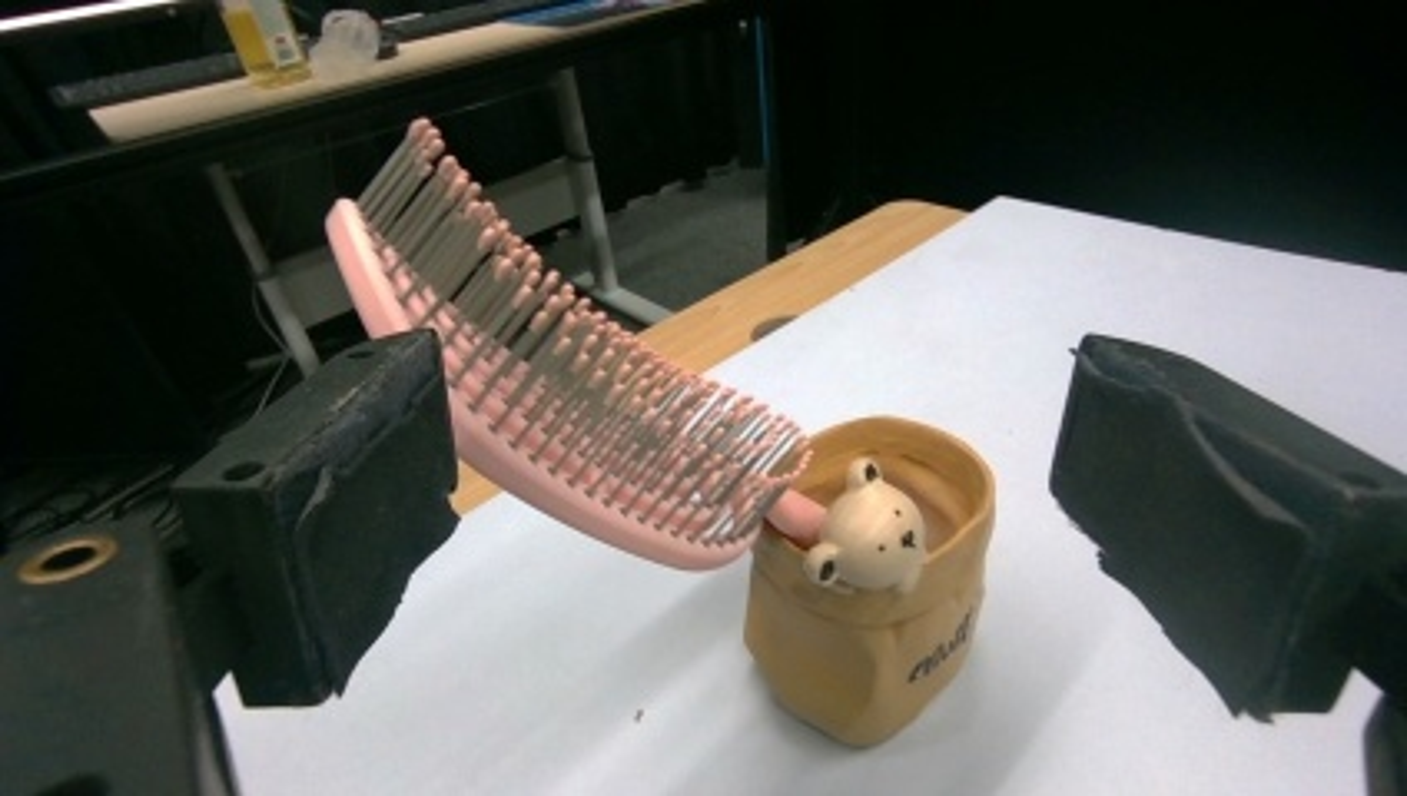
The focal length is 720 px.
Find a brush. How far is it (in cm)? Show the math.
Location: (632, 446)
Edges: (340, 204), (749, 542)
Size in pixels = √((749 - 340)² + (542 - 204)²) = 531 px
Actual size ≈ 10.9 cm
Depth = focal length · actual size / size in pixels = 720 · 10.9 / 531 = 14.8 cm
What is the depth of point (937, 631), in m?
0.216
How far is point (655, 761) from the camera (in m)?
0.241
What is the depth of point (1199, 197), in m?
0.935
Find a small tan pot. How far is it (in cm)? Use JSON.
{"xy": [857, 655], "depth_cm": 21.1}
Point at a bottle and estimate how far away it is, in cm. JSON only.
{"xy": [270, 54], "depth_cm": 99.5}
